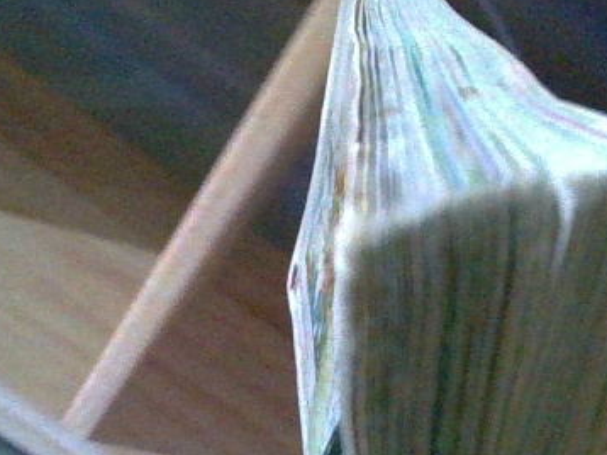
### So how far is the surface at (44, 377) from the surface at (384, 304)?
371 mm

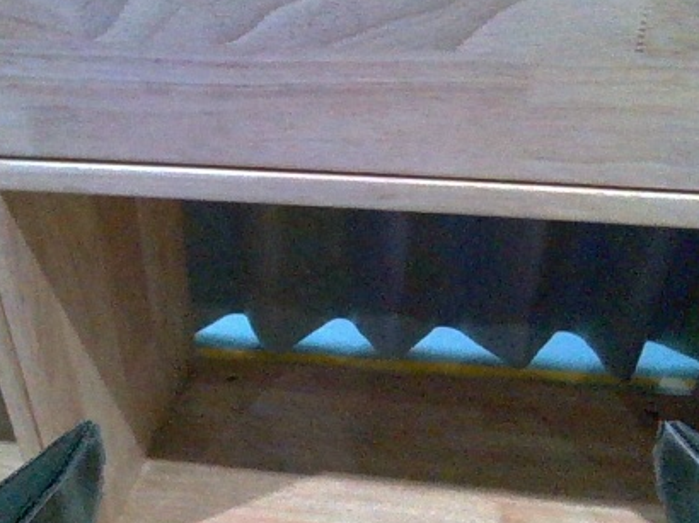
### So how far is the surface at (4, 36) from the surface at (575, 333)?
686 mm

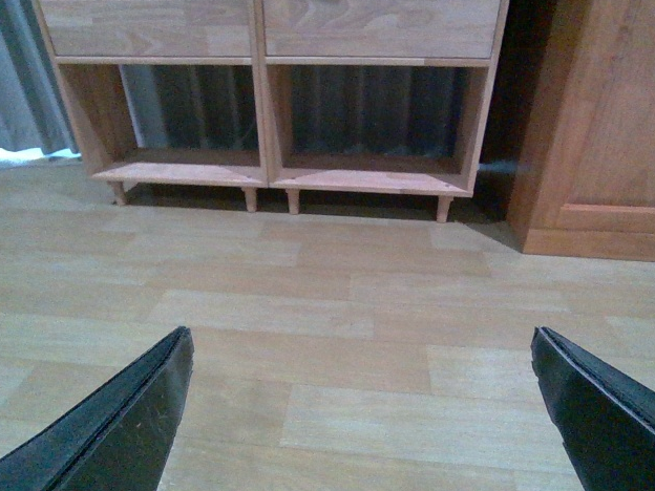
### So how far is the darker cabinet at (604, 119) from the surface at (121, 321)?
1129 mm

